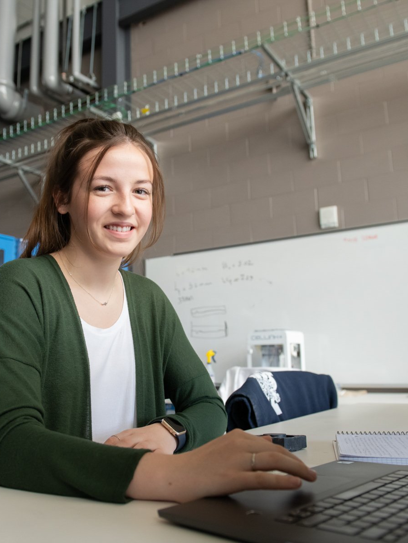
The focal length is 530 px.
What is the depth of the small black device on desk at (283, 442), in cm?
82.5
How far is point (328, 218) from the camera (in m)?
2.764
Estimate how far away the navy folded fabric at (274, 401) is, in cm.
137.9
